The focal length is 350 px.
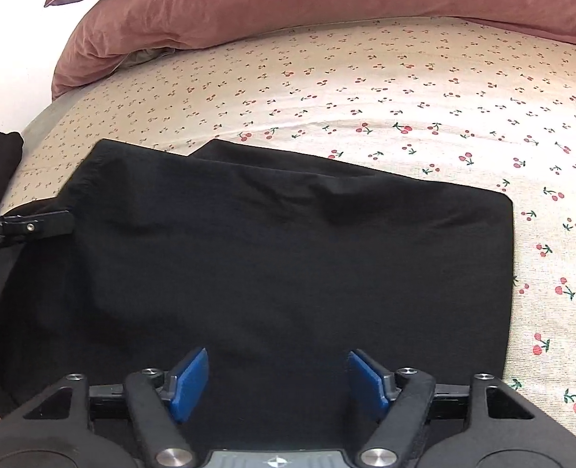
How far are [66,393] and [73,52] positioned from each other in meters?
0.935

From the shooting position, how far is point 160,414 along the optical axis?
6.6 cm

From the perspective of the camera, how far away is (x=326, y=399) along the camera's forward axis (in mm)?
144

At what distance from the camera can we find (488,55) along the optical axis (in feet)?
1.218

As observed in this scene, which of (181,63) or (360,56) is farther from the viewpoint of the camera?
(181,63)

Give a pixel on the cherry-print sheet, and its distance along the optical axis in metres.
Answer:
(416,81), 0.351 metres

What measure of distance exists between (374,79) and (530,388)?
1.153 ft

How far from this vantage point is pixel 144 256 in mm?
212

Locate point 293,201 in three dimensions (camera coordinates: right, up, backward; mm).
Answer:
(4, 21, -225)

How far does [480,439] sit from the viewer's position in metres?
0.053

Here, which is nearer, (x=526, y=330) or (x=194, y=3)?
(x=526, y=330)

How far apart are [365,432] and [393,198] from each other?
152 millimetres

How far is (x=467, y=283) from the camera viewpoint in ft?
0.597

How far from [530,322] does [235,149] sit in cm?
26.7

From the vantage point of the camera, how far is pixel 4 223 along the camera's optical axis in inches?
8.24

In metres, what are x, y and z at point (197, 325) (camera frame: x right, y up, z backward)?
(-0.049, -0.049, -0.181)

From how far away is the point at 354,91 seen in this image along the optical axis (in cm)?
35.8

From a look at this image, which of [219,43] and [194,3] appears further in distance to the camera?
[219,43]
